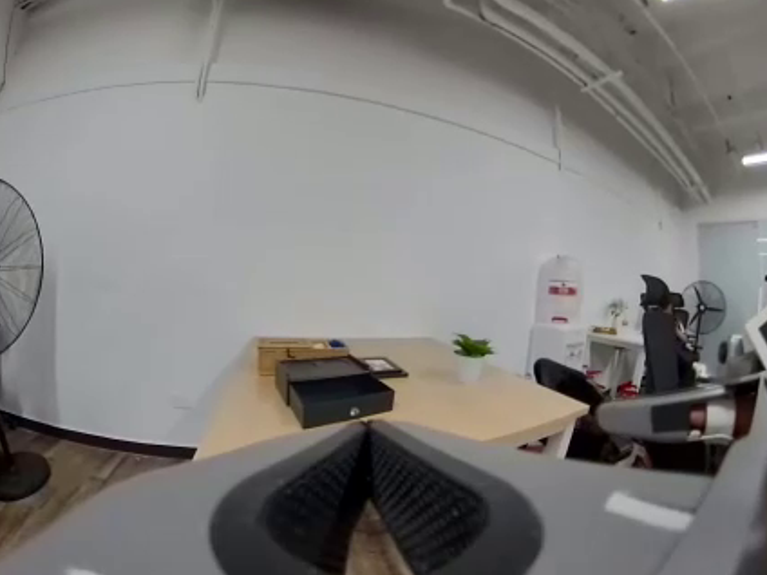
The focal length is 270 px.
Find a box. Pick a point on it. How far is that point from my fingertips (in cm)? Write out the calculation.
Where the fingertips would meet: at (375, 418), depth ≈ 11.0 cm
Box: at (274, 351), depth ≈ 82.6 cm
Forward = object depth - fingertip depth = 82.6 - 11.0 = 71.6 cm
Right of the fingertips ≈ -26.8 cm
Down from the fingertips ≈ 13.1 cm
Straight-line distance = √(forward² + right² + down²) = √(71.6² + (-26.8)² + 13.1²) = 77.6 cm
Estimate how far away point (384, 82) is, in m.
1.426
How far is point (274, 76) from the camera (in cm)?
126.8
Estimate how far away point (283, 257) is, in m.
1.350
